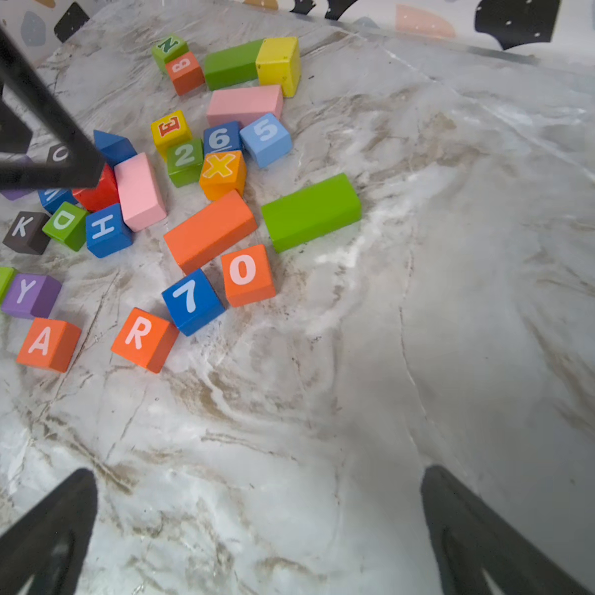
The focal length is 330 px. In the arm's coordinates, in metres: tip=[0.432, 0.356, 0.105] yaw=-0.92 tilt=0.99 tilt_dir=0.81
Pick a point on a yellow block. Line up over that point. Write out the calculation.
Yellow block: at (278, 56)
Going straight down, the gripper lands at: (301, 491)
Offset right in the image ~ 0.003 m
Offset up in the image ~ 0.277 m
Image right, in the arm's axes = (cos(yaw), sin(yaw)) = (cos(-0.92), sin(-0.92)) = (0.606, -0.796)
Image up, in the arm's axes = (-sin(yaw), cos(yaw)) = (0.796, 0.606)
Move = offset right * image right + offset up * image up = 0.003 * (0.606, -0.796) + 0.277 * (0.796, 0.606) = (0.222, 0.165) m
Goal = tip + move = (0.432, 0.356) + (0.222, 0.165) = (0.654, 0.521) m
Length of the move = sqrt(0.222**2 + 0.165**2) = 0.277 m
Lined up before the move (within 0.02 m)? 0.277 >= 0.02, so no
